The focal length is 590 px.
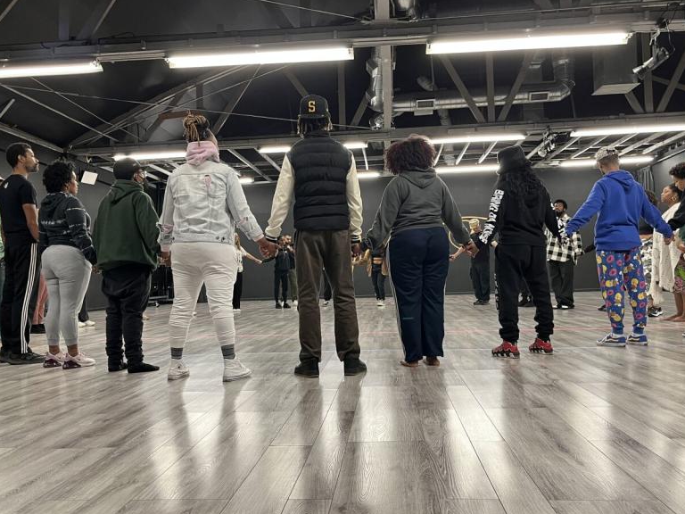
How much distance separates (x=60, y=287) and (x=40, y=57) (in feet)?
14.7

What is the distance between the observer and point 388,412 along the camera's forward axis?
2.40 metres

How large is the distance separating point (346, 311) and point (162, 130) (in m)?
10.7

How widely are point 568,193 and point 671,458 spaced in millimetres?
16526

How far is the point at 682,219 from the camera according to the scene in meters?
4.56

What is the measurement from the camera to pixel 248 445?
1.96 m

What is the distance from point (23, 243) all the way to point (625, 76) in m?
9.33

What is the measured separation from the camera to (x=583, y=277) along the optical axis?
55.5 ft

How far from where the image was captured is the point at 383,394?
2.79 m

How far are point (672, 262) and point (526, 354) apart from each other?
3299 millimetres

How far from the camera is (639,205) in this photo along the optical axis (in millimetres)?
4525

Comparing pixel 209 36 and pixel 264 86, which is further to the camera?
pixel 264 86

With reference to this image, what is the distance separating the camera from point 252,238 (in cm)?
350

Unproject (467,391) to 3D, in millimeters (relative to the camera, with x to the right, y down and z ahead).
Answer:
(592, 636, 2832)

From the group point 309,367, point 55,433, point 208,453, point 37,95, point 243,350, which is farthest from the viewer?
point 37,95

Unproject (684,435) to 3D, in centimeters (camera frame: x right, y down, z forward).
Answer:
(111, 58, 197)

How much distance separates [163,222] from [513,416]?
223 centimetres

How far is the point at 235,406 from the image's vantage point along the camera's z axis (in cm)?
262

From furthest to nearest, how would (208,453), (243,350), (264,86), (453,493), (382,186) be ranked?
1. (382,186)
2. (264,86)
3. (243,350)
4. (208,453)
5. (453,493)

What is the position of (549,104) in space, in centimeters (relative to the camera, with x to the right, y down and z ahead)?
(485, -356, 1392)

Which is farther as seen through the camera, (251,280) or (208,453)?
(251,280)

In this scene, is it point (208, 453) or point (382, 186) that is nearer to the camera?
point (208, 453)

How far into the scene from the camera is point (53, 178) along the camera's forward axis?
406cm
